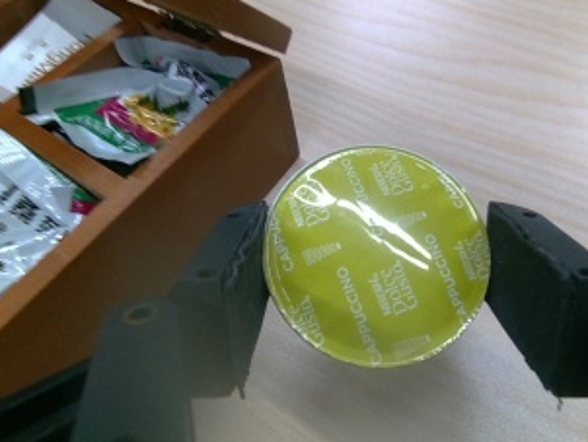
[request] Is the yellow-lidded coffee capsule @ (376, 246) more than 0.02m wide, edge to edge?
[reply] Yep
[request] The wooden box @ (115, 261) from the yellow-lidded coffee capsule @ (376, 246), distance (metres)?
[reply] 0.076
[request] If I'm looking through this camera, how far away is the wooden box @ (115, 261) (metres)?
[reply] 0.117
